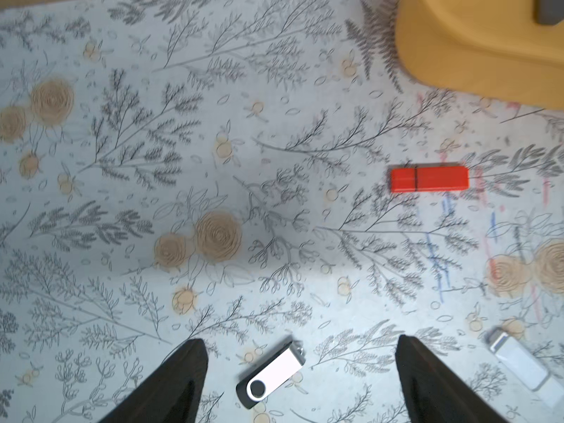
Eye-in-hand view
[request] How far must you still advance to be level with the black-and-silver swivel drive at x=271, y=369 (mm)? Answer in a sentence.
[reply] The along-axis distance from the fingertips to the black-and-silver swivel drive at x=271, y=369 works out to 47 millimeters.
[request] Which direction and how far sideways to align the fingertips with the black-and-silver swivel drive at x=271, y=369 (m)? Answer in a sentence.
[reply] The off-center distance of the black-and-silver swivel drive at x=271, y=369 from the gripper centerline is 0.019 meters to the left.
